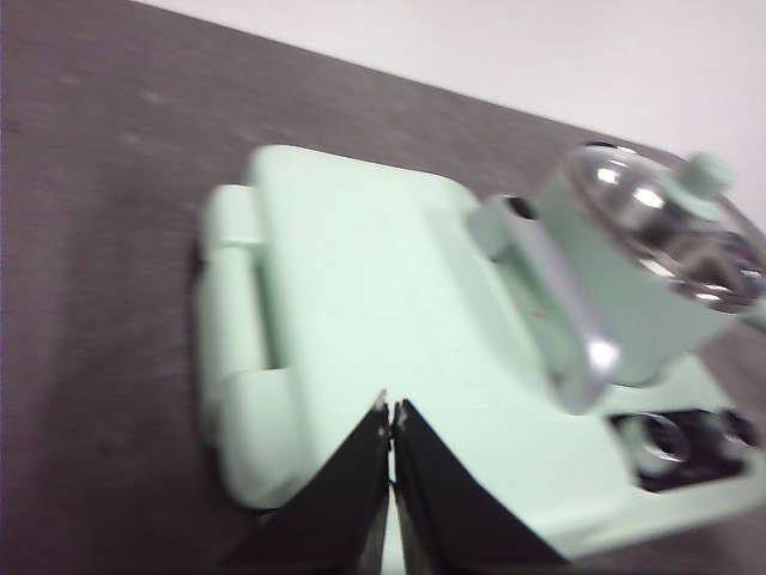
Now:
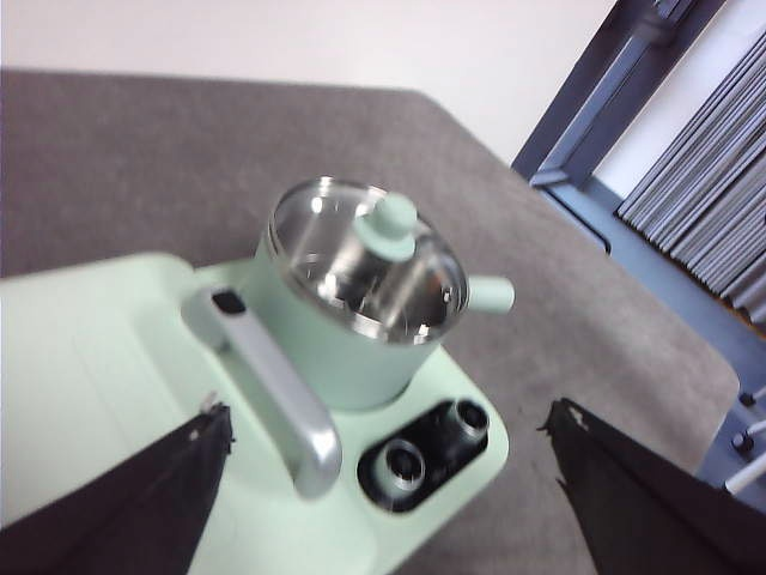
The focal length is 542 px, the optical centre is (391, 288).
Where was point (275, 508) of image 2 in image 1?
[535, 402]
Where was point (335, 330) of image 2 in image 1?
[624, 262]
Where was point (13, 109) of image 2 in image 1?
[334, 82]
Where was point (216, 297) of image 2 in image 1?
[511, 200]
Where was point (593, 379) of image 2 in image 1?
out of view
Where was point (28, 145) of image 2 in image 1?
[340, 108]
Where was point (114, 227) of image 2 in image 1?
hidden
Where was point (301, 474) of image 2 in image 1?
[565, 382]
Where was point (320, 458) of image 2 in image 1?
[594, 367]
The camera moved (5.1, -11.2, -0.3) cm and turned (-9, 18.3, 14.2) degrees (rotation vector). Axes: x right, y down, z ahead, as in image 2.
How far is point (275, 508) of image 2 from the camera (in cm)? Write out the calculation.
Match in image 1: (535, 402)
Lens distortion: small
With the camera's turn undone = (535, 402) rotated by (9, -18.3, -14.2) degrees = (371, 297)
Shift in y = 297 - 508 = -211 px
Pixels from centre = 297 - 288 = 9 px
Depth = (focal length · move down - pixels from centre · move ahead) / shift = (542 · (-11.2) - 9 · (-0.3)) / (-211) = (-6070.4 - (-2.7)) / (-211) = -6067.7 / (-211) = 28.8 cm
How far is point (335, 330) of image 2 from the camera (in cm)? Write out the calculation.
Match in image 1: (624, 262)
Lens distortion: small
With the camera's turn undone = (624, 262) rotated by (9, -18.3, -14.2) degrees = (420, 148)
Shift in y = 148 - 330 = -182 px
Pixels from centre = 148 - 288 = -140 px
Depth = (focal length · move down - pixels from centre · move ahead) / shift = (542 · (-11.2) - (-140) · (-0.3)) / (-182) = (-6070.4 - 42) / (-182) = -6112.4 / (-182) = 33.6 cm
